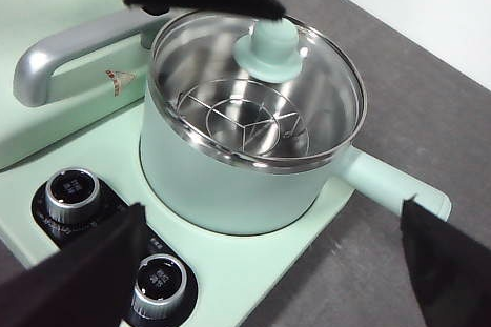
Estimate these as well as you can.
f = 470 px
Measured left/right from the fingertips, the mint-green small steamer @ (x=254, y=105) sits 16 millimeters to the left.
Counting only the direction the gripper points, the mint-green small steamer is ahead of the jaw tips by 267 millimeters.
